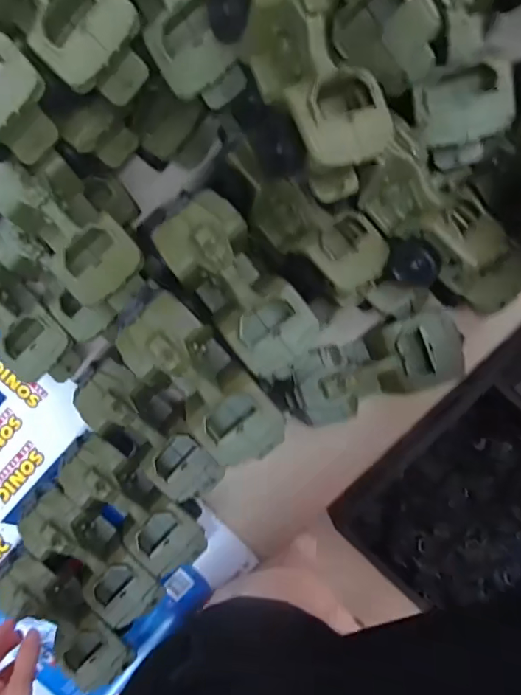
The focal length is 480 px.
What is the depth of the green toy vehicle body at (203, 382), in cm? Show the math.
Endpoints: (137, 314), (269, 451)
Actual size ≈ 18.1 cm
Size in the image = √((269 − 137)² + (451 − 314)²) = 190 px
Distance from the camera = focal length × actual size / size in the image = 480 × 18.1 / 190 = 45.7 cm
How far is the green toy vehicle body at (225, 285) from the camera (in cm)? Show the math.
Endpoints: (179, 207), (297, 360)
Actual size ≈ 18.2 cm
Size in the image = √((297 − 179)² + (360 − 207)²) = 193 px
Distance from the camera = focal length × actual size / size in the image = 480 × 18.2 / 193 = 45.3 cm
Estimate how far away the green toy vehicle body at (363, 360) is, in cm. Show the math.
Endpoints: (274, 402), (461, 334)
Actual size ≈ 21.8 cm
Size in the image = √((461 − 274)² + (402 − 334)²) = 199 px
Distance from the camera = focal length × actual size / size in the image = 480 × 21.8 / 199 = 52.6 cm
